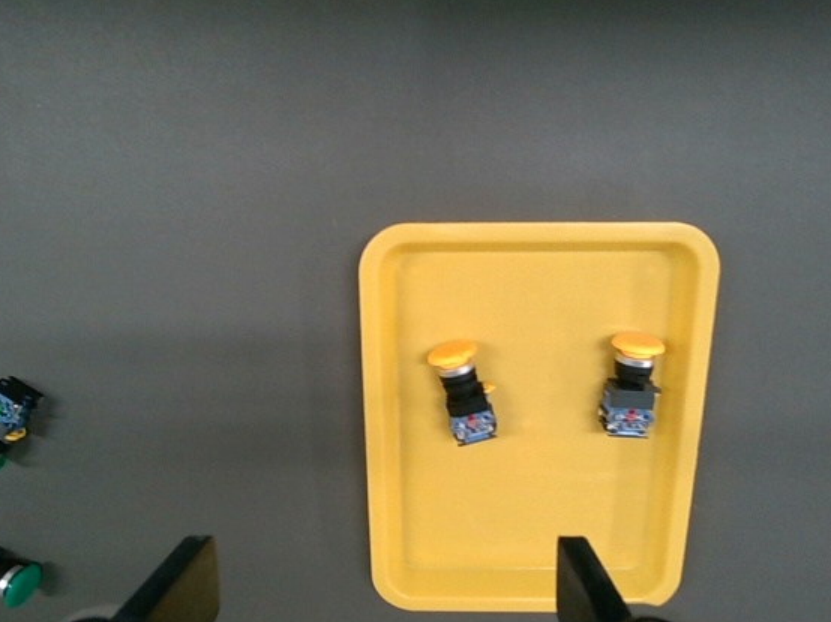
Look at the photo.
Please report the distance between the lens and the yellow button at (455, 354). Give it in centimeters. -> 44.6 centimeters from the camera.
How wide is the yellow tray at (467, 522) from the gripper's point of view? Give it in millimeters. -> 265 millimeters wide.
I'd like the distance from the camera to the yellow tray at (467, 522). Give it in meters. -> I'd estimate 0.519 meters.
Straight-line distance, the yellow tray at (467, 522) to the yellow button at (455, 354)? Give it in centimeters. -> roughly 16.8 centimeters
